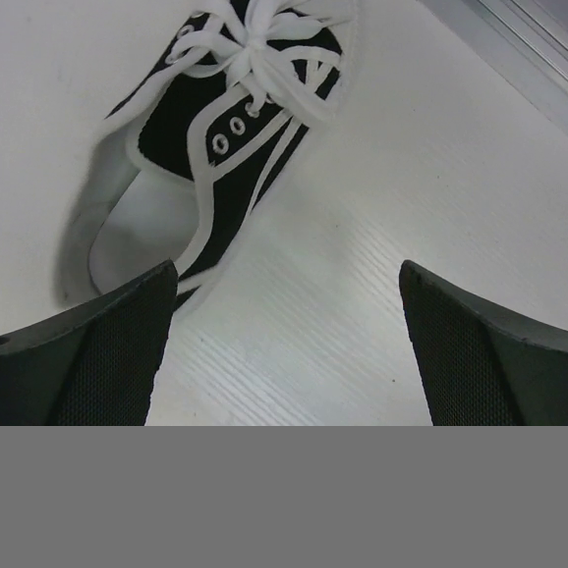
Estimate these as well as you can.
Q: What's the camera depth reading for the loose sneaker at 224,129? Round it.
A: 17 cm.
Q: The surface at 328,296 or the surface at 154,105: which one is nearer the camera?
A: The surface at 154,105.
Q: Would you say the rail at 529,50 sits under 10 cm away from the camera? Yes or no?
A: No.
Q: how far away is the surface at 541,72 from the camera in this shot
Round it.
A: 25 cm.
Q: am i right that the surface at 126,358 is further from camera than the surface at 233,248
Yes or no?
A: No.
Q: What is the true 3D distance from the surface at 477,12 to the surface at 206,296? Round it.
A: 26 cm.
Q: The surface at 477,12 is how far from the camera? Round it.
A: 25 cm.
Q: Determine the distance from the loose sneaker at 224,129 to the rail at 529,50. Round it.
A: 22 cm.
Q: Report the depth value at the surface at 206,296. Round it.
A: 24 cm.
